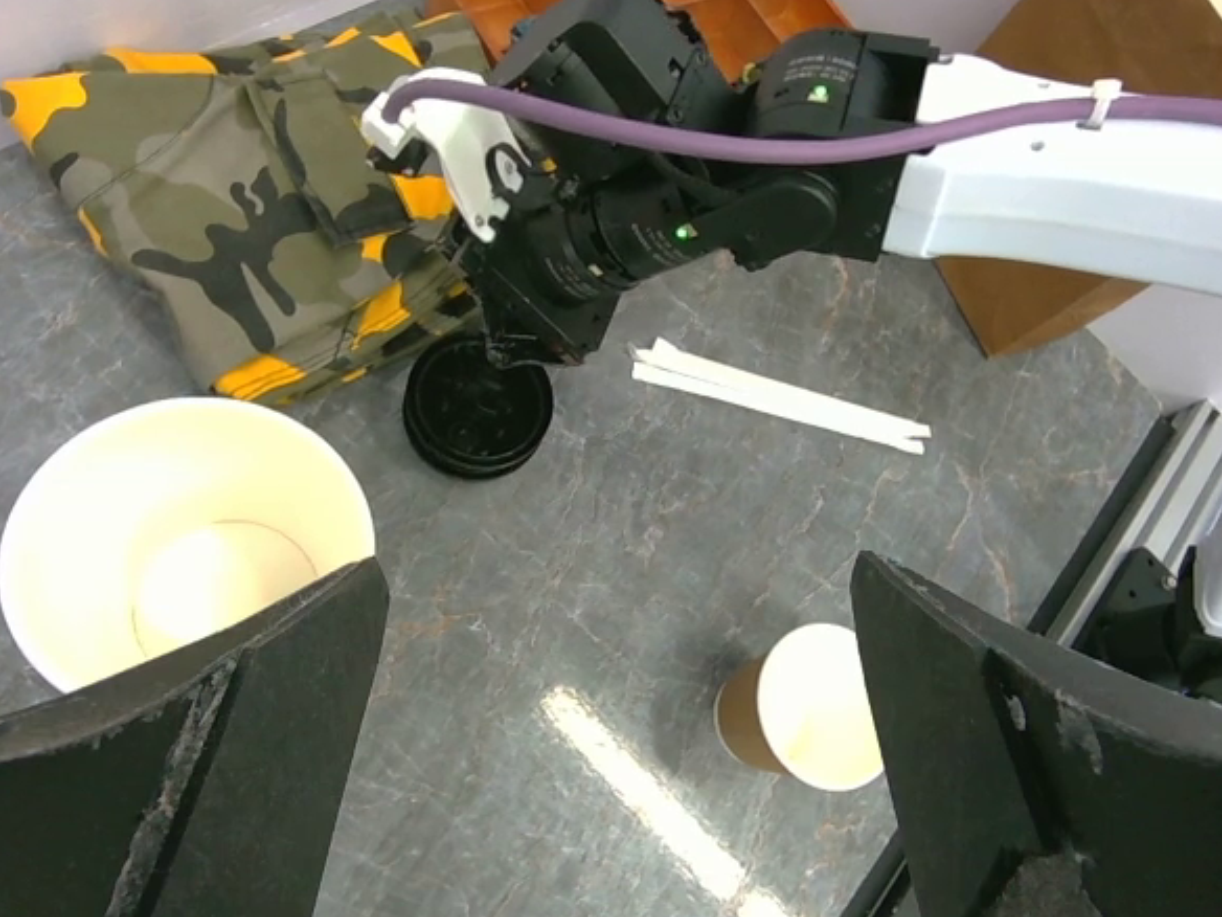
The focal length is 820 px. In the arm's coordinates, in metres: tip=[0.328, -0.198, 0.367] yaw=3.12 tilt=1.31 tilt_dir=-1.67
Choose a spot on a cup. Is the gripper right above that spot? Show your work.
Cup: at (791, 712)
Where the gripper would land: (446, 750)
Gap right in the picture ≈ 0.173 m
Gap up in the picture ≈ 0.015 m
Picture right, in the arm's axes = (cos(yaw), sin(yaw)) = (cos(3.12), sin(3.12)) = (-1.000, 0.022)
Picture up, in the arm's axes = (-sin(yaw), cos(yaw)) = (-0.022, -1.000)
Move = gap right × picture right + gap up × picture up = 0.173 × (-1.000, 0.022) + 0.015 × (-0.022, -1.000) = (-0.173, -0.011) m
Target = tip + move = (0.328, -0.198) + (-0.173, -0.011) = (0.155, -0.209) m
Distance to move = √((-0.173)² + (-0.011)²) = 0.173 m
Lined up (within 0.02 m)? 0.173 ≥ 0.02, so no
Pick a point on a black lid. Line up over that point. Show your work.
Black lid: at (476, 417)
Where the gripper would land: (446, 750)
Gap right in the picture ≈ 0.001 m
Gap up in the picture ≈ 0.203 m
Picture right, in the arm's axes = (cos(yaw), sin(yaw)) = (cos(3.12), sin(3.12)) = (-1.000, 0.022)
Picture up, in the arm's axes = (-sin(yaw), cos(yaw)) = (-0.022, -1.000)
Move = gap right × picture right + gap up × picture up = 0.001 × (-1.000, 0.022) + 0.203 × (-0.022, -1.000) = (-0.005, -0.203) m
Target = tip + move = (0.328, -0.198) + (-0.005, -0.203) = (0.323, -0.401) m
Distance to move = √((-0.005)² + (-0.203)²) = 0.203 m
Already lined up (within 0.02 m)? 0.203 ≥ 0.02, so no
